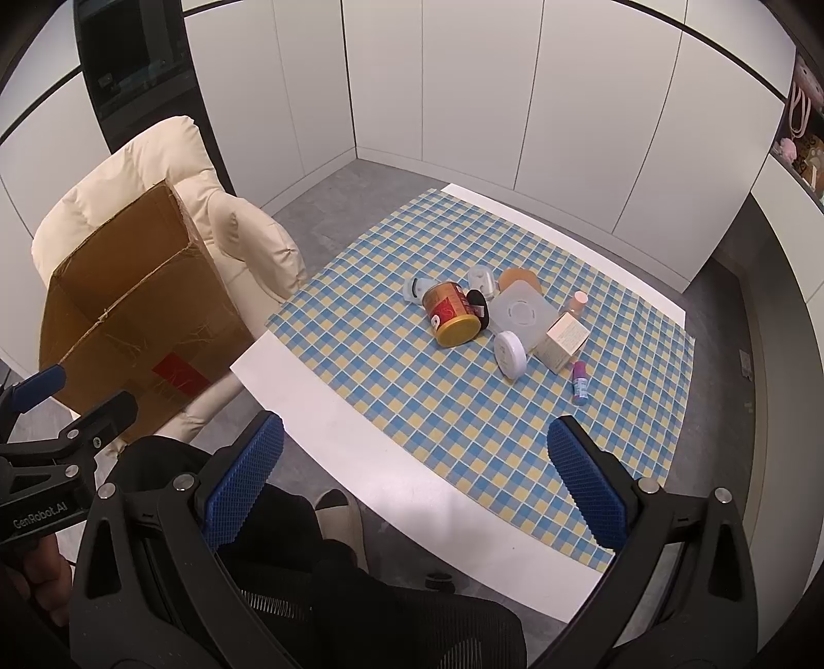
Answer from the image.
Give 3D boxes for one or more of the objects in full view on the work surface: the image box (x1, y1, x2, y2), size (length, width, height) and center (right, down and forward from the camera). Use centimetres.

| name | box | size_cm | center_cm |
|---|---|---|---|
| white round container | [493, 331, 527, 381] | [5.0, 2.0, 5.6] | [11.2, 2.9, 35.7] |
| beige box | [534, 313, 590, 374] | [5.4, 4.4, 5.1] | [18.6, 1.6, 36.7] |
| red canister | [423, 282, 481, 347] | [6.3, 5.3, 5.5] | [4.6, -2.1, 39.0] |

